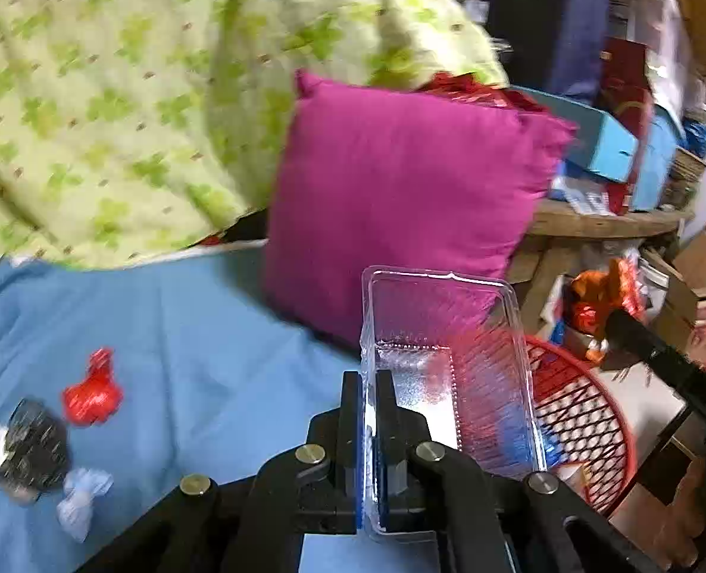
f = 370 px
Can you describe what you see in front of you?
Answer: My black gripper is holding a clear plastic tray over a bed-like surface with a blue sheet, a magenta cushion and a pale green patterned cloth, with crumpled items on the left and a cluttered shelf on the right.
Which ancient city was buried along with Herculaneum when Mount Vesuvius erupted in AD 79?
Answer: Pompeii
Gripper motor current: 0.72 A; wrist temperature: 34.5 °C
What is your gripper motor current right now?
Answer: My gripper motor current is 0.72 A.
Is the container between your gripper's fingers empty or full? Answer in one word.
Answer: Empty
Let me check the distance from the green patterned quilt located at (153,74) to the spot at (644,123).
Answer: ~1.190 meters
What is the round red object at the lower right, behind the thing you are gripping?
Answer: It is a red plastic basket with a lattice of holes in its side.
